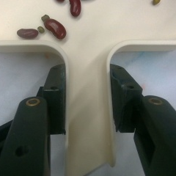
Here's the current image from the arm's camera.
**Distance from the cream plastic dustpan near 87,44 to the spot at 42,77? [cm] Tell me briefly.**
Looks like 3.8 cm.

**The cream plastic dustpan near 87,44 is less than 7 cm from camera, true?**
Nope.

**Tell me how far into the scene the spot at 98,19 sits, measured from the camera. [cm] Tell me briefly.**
About 10.9 cm.

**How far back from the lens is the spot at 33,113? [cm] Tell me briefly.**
Maybe 6.3 cm.

